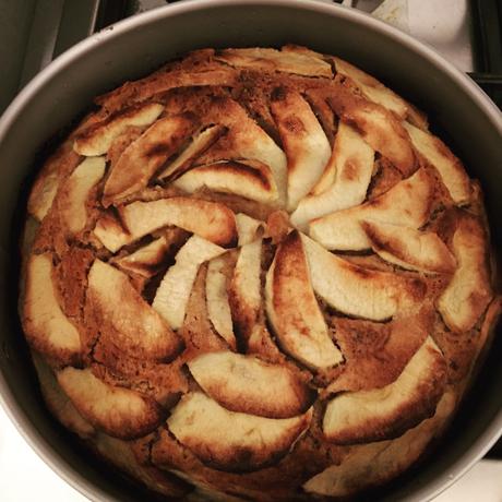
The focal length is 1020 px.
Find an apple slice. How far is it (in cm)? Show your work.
Position in the image: (381, 457)
Edges: (308, 492), (454, 408)
Size in pixels = sqrt((454 - 308)**2 + (492 - 408)**2) = 168 px
Real size ~ 7.2 cm
Depth = focal length * real size / size in pixels = 1020 * 7.2 / 168 = 43.7 cm
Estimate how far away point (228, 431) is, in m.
0.420
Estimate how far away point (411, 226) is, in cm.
44.3
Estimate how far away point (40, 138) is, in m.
0.490
